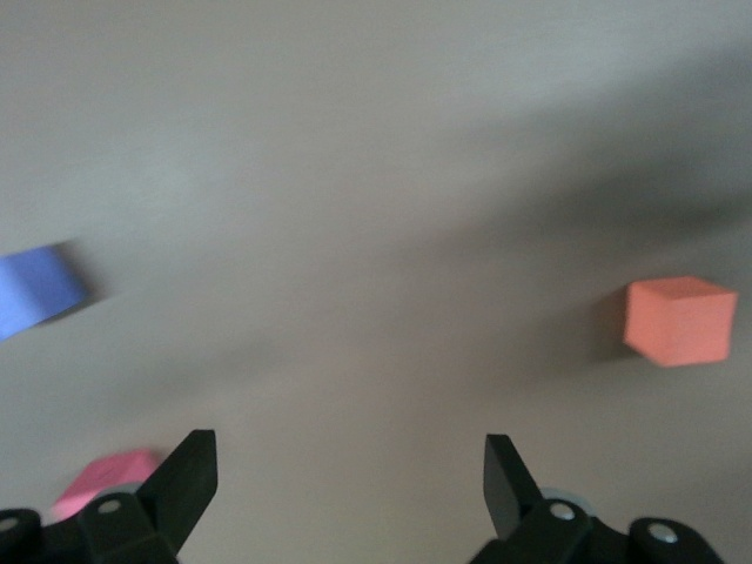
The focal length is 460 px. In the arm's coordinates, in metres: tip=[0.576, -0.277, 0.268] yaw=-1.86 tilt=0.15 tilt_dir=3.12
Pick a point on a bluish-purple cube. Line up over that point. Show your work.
Bluish-purple cube: pixel (40, 287)
Where the gripper would land: (356, 284)
Error right in the image ≈ -0.265 m
Error up in the image ≈ 0.015 m
Image right, in the arm's axes = (cos(yaw), sin(yaw)) = (cos(-1.86), sin(-1.86)) = (-0.285, -0.958)
Image up, in the arm's axes = (-sin(yaw), cos(yaw)) = (0.958, -0.285)
Move = error right · image right + error up · image up = -0.265 · (-0.285, -0.958) + 0.015 · (0.958, -0.285) = (0.090, 0.250) m
New position = tip + move = (0.576, -0.277) + (0.090, 0.250) = (0.666, -0.027) m
Length of the move = √(0.090² + 0.250²) = 0.266 m
Lined up before the move (within 0.02 m)? 0.266 ≥ 0.02, so no
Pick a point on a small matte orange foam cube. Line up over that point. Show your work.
Small matte orange foam cube: pixel (679, 317)
Where the gripper would land: (356, 284)
Error right in the image ≈ 0.281 m
Error up in the image ≈ -0.024 m
Image right, in the arm's axes = (cos(yaw), sin(yaw)) = (cos(-1.86), sin(-1.86)) = (-0.285, -0.958)
Image up, in the arm's axes = (-sin(yaw), cos(yaw)) = (0.958, -0.285)
Move = error right · image right + error up · image up = 0.281 · (-0.285, -0.958) + (-0.024) · (0.958, -0.285) = (-0.103, -0.262) m
New position = tip + move = (0.576, -0.277) + (-0.103, -0.262) = (0.473, -0.539) m
Length of the move = √((-0.103)² + (-0.262)²) = 0.282 m
Lined up before the move (within 0.02 m)? 0.282 ≥ 0.02, so no
